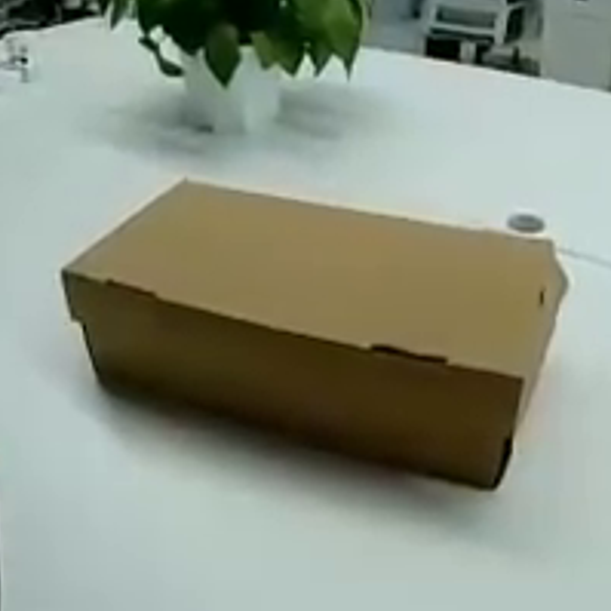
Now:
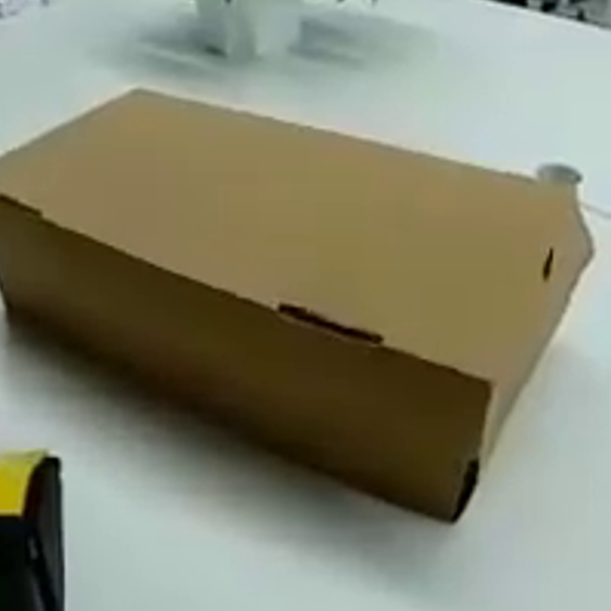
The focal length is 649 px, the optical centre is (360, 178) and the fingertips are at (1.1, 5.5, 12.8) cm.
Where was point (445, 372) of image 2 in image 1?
[491, 376]
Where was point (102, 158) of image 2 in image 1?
[177, 244]
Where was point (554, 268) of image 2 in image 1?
[545, 300]
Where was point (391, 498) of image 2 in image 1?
[443, 476]
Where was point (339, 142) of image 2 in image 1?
[370, 220]
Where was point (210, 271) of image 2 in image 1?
[304, 325]
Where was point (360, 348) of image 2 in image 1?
[427, 369]
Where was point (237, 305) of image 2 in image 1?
[331, 348]
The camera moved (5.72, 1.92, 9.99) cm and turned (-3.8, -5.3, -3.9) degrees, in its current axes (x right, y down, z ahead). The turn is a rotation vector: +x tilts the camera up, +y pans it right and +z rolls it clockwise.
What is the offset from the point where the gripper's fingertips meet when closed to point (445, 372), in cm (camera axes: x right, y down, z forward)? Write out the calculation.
In image 1: (491, 376)
Lens distortion: small
Without the rotation = (491, 376) rotated by (3.8, 5.3, 3.9) degrees = (539, 344)
Parallax in x = 539 − 445 = 94 px
Pixels from centre = 539 − 360 = 179 px
Depth = (focal length × move right − pixels from centre × move ahead) / parallax = (649 × 5.72 − 179 × 9.99) / 94 = (3712.28 − 1788.21) / 94 = 1924.07 / 94 = 20.5 cm
Right of the camera ≈ 2.8 cm
Down from the camera ≈ 6.3 cm
From the fingertips = (right, down, depth) − fingertips = (2.8, 6.3, 20.5) − (1.1, 5.5, 12.8) = (1.7, 0.8, 7.7) cm
Between the fingers? no
